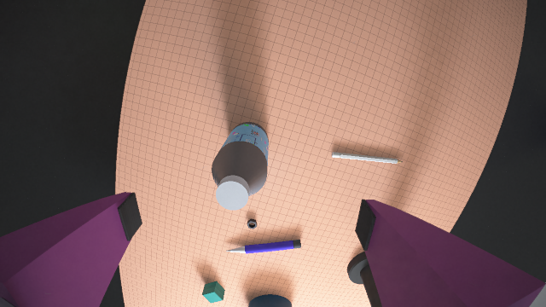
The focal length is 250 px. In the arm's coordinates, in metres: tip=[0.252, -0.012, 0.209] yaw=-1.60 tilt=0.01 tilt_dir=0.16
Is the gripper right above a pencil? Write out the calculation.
Pencil: at (365, 158)
Going straight down, the gripper lands at: (264, 109)
Gap right in the image ~ 0.167 m
Gap up in the image ~ -0.073 m
Image right, in the arm's axes = (cos(yaw), sin(yaw)) = (cos(-1.60), sin(-1.60)) = (-0.029, -1.000)
Image up, in the arm's axes = (-sin(yaw), cos(yaw)) = (1.000, -0.029)
Move = gap right * image right + gap up * image up = 0.167 * (-0.029, -1.000) + (-0.073) * (1.000, -0.029) = (-0.078, -0.165) m
Target = tip + move = (0.252, -0.012) + (-0.078, -0.165) = (0.174, -0.177) m
Distance to move = sqrt((-0.078)**2 + (-0.165)**2) = 0.183 m
Lined up (within 0.02 m)? 0.183 >= 0.02, so no
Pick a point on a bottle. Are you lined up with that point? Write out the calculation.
Bottle: at (241, 165)
Going straight down, the gripper lands at: (264, 109)
Gap right in the image ~ -0.018 m
Gap up in the image ~ -0.034 m
Image right, in the arm's axes = (cos(yaw), sin(yaw)) = (cos(-1.60), sin(-1.60)) = (-0.029, -1.000)
Image up, in the arm's axes = (-sin(yaw), cos(yaw)) = (1.000, -0.029)
Move = gap right * image right + gap up * image up = -0.018 * (-0.029, -1.000) + (-0.034) * (1.000, -0.029) = (-0.033, 0.019) m
Target = tip + move = (0.252, -0.012) + (-0.033, 0.019) = (0.219, 0.007) m
Distance to move = sqrt((-0.033)**2 + 0.019**2) = 0.038 m
Lined up (within 0.02 m)? 0.038 >= 0.02, so no
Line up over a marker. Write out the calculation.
Marker: at (268, 246)
Going straight down, the gripper lands at: (264, 109)
Gap right in the image ~ 0.010 m
Gap up in the image ~ -0.248 m
Image right, in the arm's axes = (cos(yaw), sin(yaw)) = (cos(-1.60), sin(-1.60)) = (-0.029, -1.000)
Image up, in the arm's axes = (-sin(yaw), cos(yaw)) = (1.000, -0.029)
Move = gap right * image right + gap up * image up = 0.010 * (-0.029, -1.000) + (-0.248) * (1.000, -0.029) = (-0.248, -0.003) m
Target = tip + move = (0.252, -0.012) + (-0.248, -0.003) = (0.004, -0.015) m
Distance to move = sqrt((-0.248)**2 + (-0.003)**2) = 0.248 m
Lined up to begin with (within 0.02 m)? 0.248 >= 0.02, so no
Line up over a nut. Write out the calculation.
Nut: at (252, 226)
Going straight down, the gripper lands at: (264, 109)
Gap right in the image ~ -0.020 m
Gap up in the image ~ -0.209 m
Image right, in the arm's axes = (cos(yaw), sin(yaw)) = (cos(-1.60), sin(-1.60)) = (-0.029, -1.000)
Image up, in the arm's axes = (-sin(yaw), cos(yaw)) = (1.000, -0.029)
Move = gap right * image right + gap up * image up = -0.020 * (-0.029, -1.000) + (-0.209) * (1.000, -0.029) = (-0.208, 0.026) m
Target = tip + move = (0.252, -0.012) + (-0.208, 0.026) = (0.044, 0.014) m
Distance to move = sqrt((-0.208)**2 + 0.026**2) = 0.210 m
Lined up to begin with (within 0.02 m)? 0.210 >= 0.02, so no
